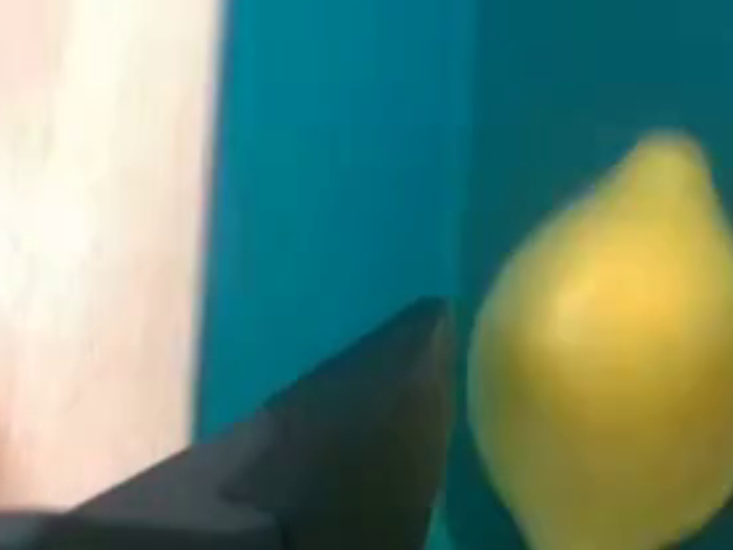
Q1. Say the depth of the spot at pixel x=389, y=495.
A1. It's roughly 8.5cm from the lens.

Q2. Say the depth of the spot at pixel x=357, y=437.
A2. It's roughly 7.5cm from the lens.

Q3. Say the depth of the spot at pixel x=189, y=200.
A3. It's roughly 17.7cm from the lens.

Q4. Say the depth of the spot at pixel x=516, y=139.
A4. It's roughly 15.2cm from the lens.

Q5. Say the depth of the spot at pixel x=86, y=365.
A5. It's roughly 18.6cm from the lens.

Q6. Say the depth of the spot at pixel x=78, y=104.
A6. It's roughly 18.6cm from the lens.

